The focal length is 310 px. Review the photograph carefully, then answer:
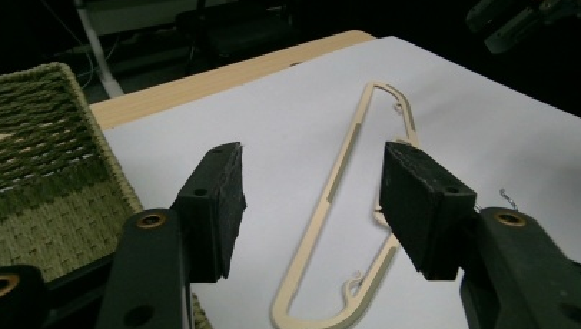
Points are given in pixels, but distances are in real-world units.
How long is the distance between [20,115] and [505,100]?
662mm

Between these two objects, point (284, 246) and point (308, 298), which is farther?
point (284, 246)

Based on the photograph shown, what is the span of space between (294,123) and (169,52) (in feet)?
5.609

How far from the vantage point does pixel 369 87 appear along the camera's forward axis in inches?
20.30

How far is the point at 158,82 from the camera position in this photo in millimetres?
1592

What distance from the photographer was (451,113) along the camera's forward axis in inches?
18.95

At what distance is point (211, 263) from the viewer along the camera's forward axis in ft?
0.261

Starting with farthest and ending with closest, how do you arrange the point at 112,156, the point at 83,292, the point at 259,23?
the point at 259,23 > the point at 112,156 > the point at 83,292

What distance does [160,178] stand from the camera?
13.52 inches

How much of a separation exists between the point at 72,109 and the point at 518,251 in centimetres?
36.8

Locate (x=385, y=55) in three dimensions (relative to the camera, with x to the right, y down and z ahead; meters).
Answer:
(0.191, -0.219, 0.618)

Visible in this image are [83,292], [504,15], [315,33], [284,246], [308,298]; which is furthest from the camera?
[315,33]

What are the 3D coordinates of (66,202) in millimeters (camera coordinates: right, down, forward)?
(-227, 39, 313)

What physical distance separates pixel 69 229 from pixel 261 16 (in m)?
1.220

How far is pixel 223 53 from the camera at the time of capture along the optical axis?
106.9 cm

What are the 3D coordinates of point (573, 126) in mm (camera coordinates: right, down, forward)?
(442, -59, 478)

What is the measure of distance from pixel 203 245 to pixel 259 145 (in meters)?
0.320

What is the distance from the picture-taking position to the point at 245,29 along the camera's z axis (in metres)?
1.188

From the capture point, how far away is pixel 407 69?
580 millimetres

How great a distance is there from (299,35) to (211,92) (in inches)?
33.62

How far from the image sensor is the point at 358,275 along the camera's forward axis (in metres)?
0.277

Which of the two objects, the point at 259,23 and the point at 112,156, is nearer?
the point at 112,156
